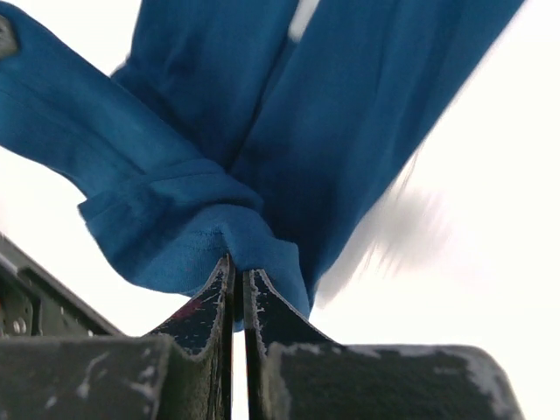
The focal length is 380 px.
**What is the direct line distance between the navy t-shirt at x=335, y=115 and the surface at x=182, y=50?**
My estimate is 10.9 centimeters.

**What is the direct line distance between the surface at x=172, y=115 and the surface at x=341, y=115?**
My estimate is 11.1 centimeters.

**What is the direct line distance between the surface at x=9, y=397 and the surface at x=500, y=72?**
My estimate is 19.3 centimeters.

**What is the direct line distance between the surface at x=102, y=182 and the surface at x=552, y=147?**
My estimate is 19.3 centimeters.

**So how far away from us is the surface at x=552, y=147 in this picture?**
Maybe 16.2 centimeters.

